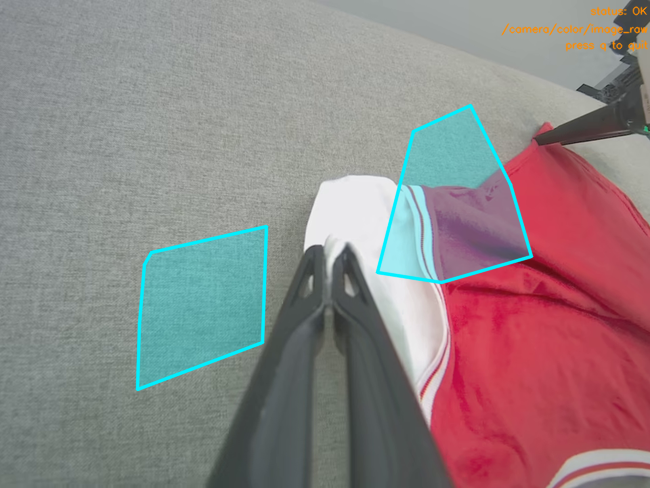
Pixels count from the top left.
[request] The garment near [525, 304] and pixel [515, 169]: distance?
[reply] roughly 12.9cm
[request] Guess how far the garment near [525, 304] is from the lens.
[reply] roughly 22.1cm
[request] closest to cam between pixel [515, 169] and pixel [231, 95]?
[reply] pixel [231, 95]
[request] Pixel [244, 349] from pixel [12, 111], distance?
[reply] roughly 16.9cm
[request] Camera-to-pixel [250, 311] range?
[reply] roughly 16.1cm
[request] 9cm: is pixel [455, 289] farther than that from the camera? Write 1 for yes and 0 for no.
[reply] 1
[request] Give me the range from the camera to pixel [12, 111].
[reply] roughly 15.7cm
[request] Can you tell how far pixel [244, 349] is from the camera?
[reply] roughly 15.4cm
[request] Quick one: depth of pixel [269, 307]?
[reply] roughly 16.5cm
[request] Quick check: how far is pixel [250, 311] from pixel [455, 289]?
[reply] roughly 12.4cm
